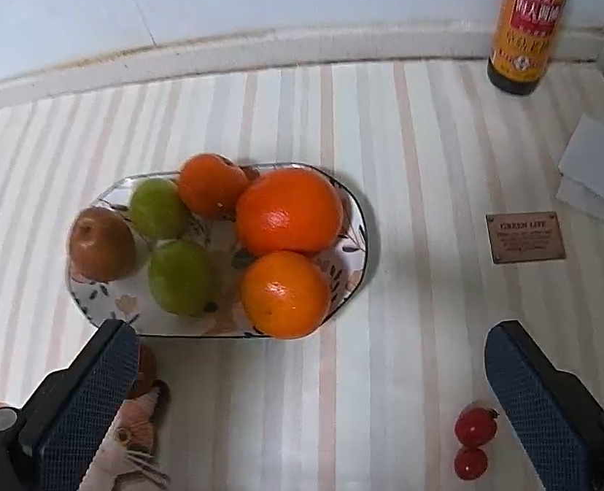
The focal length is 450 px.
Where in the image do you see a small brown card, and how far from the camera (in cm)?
(524, 237), 37.4 cm

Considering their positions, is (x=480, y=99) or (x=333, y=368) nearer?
(x=333, y=368)

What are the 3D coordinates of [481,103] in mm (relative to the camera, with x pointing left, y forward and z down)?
(-191, 437, -148)

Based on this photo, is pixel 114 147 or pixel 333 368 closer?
pixel 333 368

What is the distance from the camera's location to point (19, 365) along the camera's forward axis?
0.377 m

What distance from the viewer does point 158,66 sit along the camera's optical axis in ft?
1.590

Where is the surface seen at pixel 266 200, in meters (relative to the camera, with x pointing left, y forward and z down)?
(0.026, 0.330, -0.032)

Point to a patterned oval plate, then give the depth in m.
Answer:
[356, 243], 0.367 m

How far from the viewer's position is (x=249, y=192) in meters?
0.341

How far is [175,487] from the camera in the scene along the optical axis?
32.2cm

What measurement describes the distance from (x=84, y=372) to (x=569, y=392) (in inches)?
3.90

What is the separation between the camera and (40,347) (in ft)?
1.256

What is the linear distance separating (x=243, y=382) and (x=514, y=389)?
0.948 ft

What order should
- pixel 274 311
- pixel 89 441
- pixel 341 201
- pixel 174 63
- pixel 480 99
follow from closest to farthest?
1. pixel 89 441
2. pixel 274 311
3. pixel 341 201
4. pixel 480 99
5. pixel 174 63

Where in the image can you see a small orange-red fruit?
(143, 368)

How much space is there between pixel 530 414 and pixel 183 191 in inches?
12.78

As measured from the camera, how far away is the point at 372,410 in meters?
0.334

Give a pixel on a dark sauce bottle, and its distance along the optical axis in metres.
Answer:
(532, 2), 0.325 metres

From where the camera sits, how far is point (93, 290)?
38.4 centimetres

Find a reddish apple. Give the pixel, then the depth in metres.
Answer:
[101, 243], 0.349 metres

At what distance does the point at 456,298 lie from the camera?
36.1 cm

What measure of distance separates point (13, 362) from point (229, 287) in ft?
0.803
